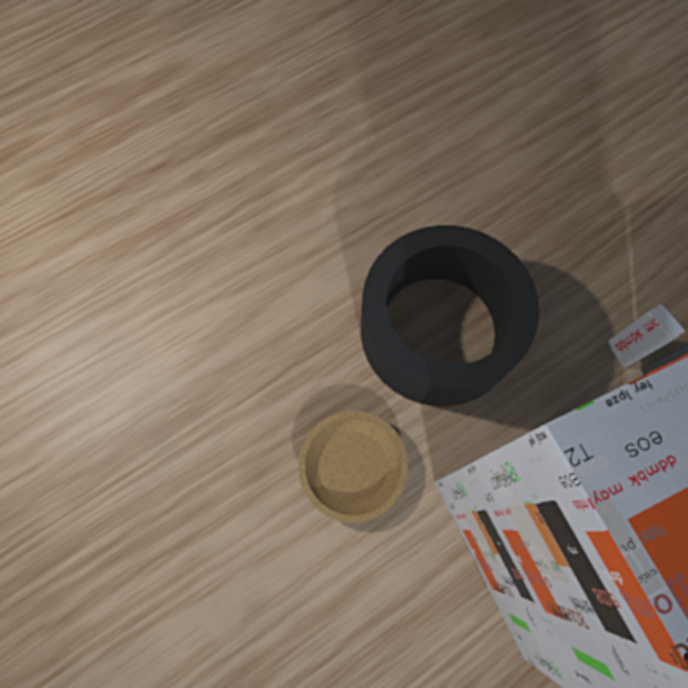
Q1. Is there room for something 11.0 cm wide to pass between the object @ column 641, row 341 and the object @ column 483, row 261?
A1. No

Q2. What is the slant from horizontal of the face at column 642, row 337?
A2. 90 degrees

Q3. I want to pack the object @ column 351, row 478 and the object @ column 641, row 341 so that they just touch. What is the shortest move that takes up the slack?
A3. 15.4 cm

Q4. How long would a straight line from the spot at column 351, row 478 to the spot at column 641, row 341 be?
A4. 19.5 cm

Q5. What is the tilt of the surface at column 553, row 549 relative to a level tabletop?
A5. 90 degrees

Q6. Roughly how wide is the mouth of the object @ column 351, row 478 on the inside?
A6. 5.8 cm

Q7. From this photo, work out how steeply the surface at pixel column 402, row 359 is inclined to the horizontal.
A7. 1 degree

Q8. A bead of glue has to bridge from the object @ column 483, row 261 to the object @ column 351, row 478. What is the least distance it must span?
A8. 2.2 cm

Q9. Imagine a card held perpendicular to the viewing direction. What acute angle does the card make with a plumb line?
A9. 72 degrees

